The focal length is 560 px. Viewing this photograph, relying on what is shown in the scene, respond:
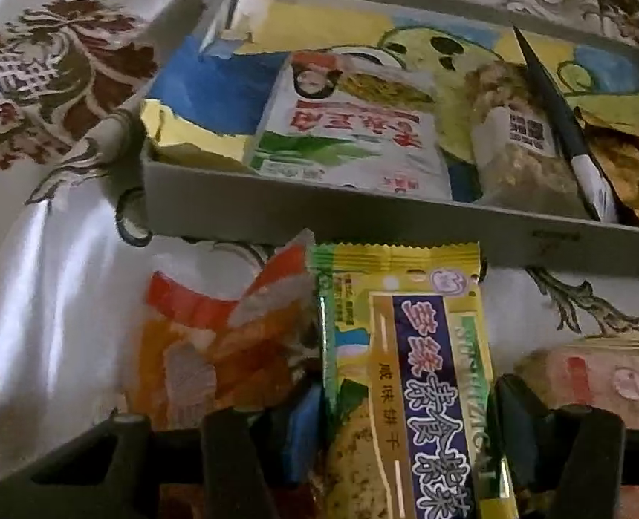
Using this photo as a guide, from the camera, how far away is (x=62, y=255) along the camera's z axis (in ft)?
0.58

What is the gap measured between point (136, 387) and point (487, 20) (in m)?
0.38

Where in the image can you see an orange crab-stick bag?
[214, 339]

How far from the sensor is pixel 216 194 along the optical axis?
20.3cm

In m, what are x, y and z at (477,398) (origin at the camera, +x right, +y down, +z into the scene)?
(0.042, 0.038, 0.140)

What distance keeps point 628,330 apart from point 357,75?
8.51 inches

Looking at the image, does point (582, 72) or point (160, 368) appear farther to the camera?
point (582, 72)

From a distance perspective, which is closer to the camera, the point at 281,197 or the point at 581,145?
the point at 281,197

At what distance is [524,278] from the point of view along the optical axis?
9.31 inches

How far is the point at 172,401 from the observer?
15.8 centimetres

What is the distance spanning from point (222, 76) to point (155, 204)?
0.403ft

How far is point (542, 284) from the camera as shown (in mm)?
236

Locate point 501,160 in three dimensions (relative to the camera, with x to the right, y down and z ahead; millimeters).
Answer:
(85, -47, 246)

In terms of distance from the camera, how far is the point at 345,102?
302mm

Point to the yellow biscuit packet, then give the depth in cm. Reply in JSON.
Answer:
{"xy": [414, 391], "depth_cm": 14.2}

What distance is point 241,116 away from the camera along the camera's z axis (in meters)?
0.28

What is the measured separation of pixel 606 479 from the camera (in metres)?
0.07

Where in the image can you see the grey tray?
[488,240]

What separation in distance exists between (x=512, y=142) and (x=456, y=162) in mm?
40

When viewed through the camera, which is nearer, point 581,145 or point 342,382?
point 342,382
